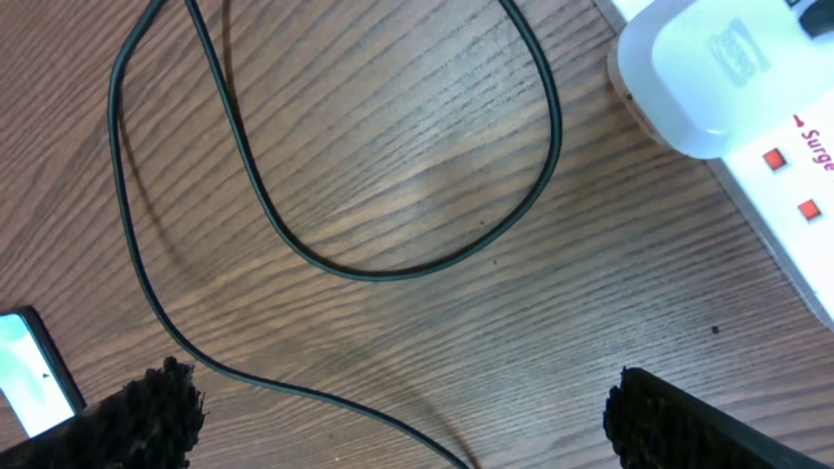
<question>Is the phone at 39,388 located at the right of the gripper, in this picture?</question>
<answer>no</answer>
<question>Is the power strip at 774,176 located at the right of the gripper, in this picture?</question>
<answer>yes</answer>
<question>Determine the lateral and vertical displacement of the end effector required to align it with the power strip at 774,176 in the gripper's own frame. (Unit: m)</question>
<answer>0.127 m right, 0.028 m up</answer>
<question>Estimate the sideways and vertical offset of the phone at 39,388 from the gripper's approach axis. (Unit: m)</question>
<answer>0.294 m left, 0.177 m down</answer>
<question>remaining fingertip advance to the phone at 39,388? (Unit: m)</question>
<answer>0.174 m</answer>
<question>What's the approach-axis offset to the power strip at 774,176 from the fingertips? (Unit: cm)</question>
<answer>7.1 cm</answer>
